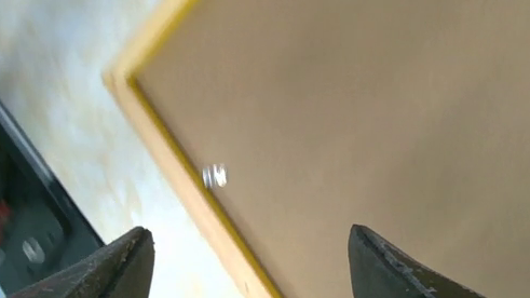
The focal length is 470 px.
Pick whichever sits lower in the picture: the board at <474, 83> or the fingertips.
the fingertips
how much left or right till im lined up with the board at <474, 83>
right by 10.2 cm
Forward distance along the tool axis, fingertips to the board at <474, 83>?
8.9 cm
